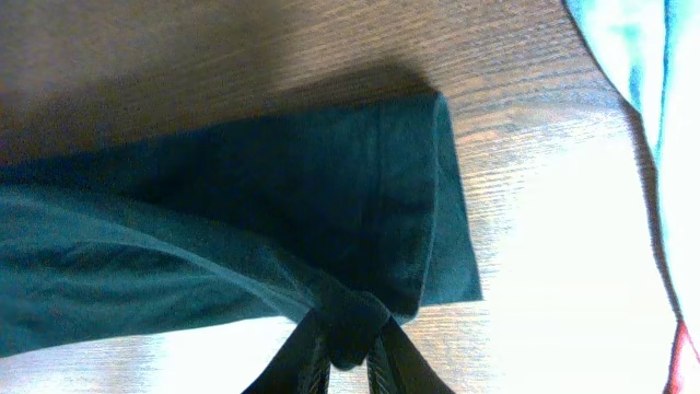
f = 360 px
The distance from the fingertips to the navy garment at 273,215 is 4.7in.
Pointing the fingers straight at the fabric at 640,32 calls for a shift of 4.3in to the right and 2.8in up.
Projected onto the approach axis, the distance from the fingertips to the fabric at 640,32 comes to 2.9in.
